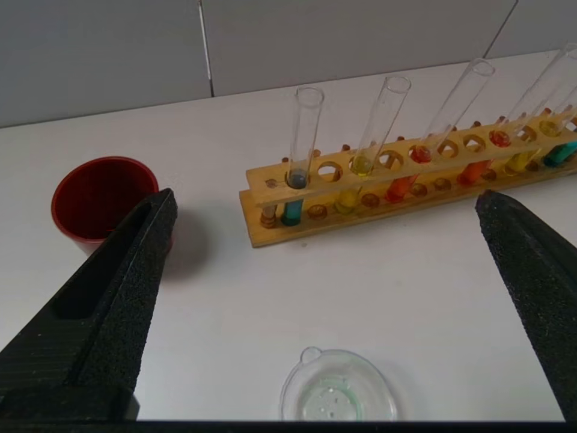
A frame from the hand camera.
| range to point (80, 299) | 84 mm |
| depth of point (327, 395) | 330 mm |
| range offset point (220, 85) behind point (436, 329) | 120 mm |
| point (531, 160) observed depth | 426 mm |
